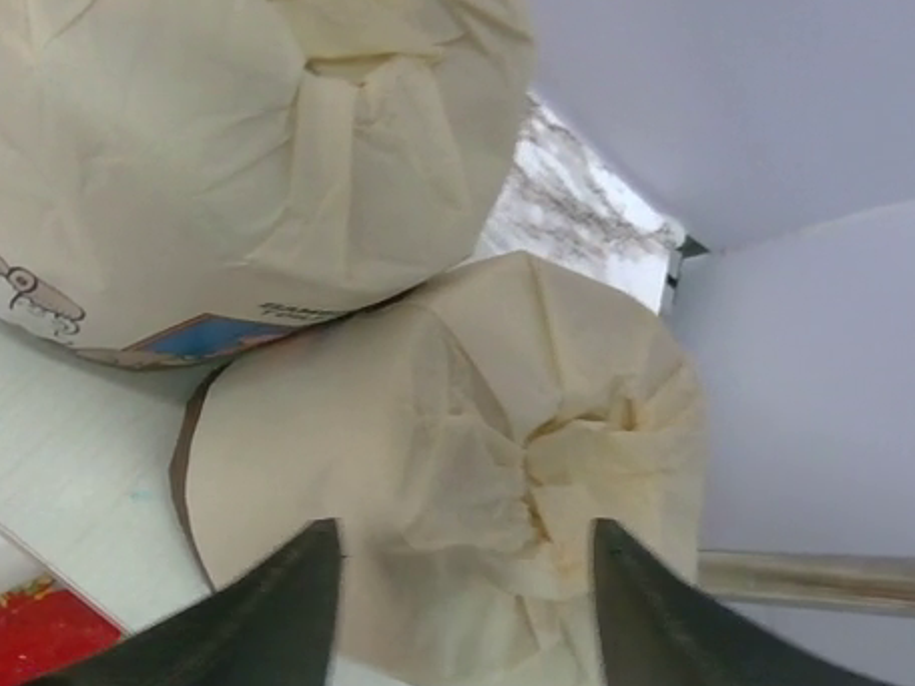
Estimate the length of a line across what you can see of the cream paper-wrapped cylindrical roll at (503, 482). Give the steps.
True span ≈ 14.6 cm
Endpoints: (225, 369), (695, 561)
Span in the image = √((695 - 225)² + (561 - 369)²) = 508 px
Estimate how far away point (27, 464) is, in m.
0.208
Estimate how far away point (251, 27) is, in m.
0.137
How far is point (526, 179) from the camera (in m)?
0.438
